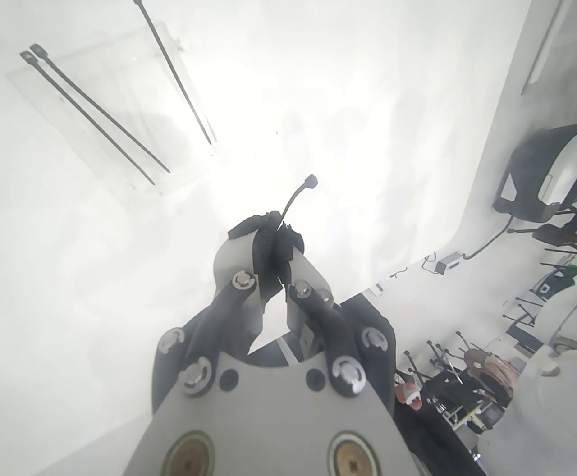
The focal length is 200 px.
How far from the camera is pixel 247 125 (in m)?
0.21

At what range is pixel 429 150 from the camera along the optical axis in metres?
0.33

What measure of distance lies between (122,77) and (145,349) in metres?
0.30

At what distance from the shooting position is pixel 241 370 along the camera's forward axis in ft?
0.20

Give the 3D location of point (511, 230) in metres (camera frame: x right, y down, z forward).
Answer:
(2.583, -0.066, 2.212)

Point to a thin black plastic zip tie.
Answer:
(311, 181)

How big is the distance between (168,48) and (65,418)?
0.45m

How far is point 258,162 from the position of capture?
0.23 metres

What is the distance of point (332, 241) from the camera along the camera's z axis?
1.068ft

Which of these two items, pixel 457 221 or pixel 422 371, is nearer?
pixel 457 221

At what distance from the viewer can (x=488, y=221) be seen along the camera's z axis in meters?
2.01

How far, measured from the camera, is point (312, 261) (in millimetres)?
325

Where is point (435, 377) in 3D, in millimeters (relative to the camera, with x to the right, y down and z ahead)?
(2106, 1874, 2680)

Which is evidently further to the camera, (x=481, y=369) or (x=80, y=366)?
(x=481, y=369)

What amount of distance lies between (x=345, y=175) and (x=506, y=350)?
545.6 centimetres

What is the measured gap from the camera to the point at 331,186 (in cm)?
27.9

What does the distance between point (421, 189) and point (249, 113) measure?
1.076 feet

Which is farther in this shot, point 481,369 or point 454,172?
point 481,369
